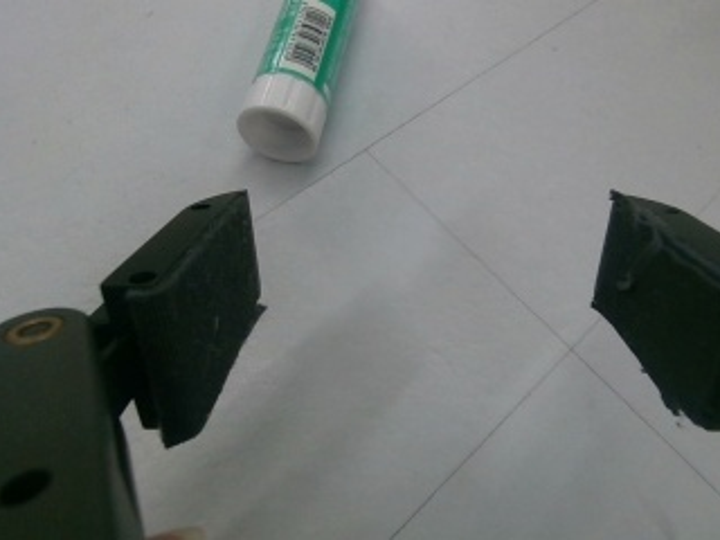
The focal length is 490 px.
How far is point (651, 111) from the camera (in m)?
0.187
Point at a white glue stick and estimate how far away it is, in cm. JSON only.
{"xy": [282, 118], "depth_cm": 14.2}
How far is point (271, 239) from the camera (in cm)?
14.8
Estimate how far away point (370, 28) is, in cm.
19.2
